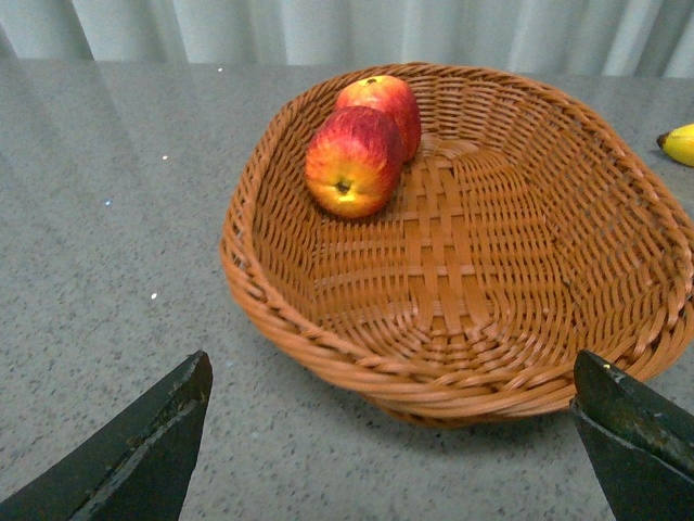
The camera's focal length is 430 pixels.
Report the distance the curved banana at pixel (676, 141) lies ahead of the fingertips along the gripper's heading. Reply in plain English.
Answer: For the fingertips to be even with the curved banana at pixel (676, 141), the arm must advance 300 millimeters.
What lateral offset do the fingertips have to make up to be aligned with the apple basket at pixel (528, 244)? Reply in plain English.
Answer: The side offset from the fingertips to the apple basket at pixel (528, 244) works out to 110 millimeters to the right.
Robot self-check: advance 130 millimeters in gripper direction; still short of the apple basket at pixel (528, 244)? True or false?
Answer: true
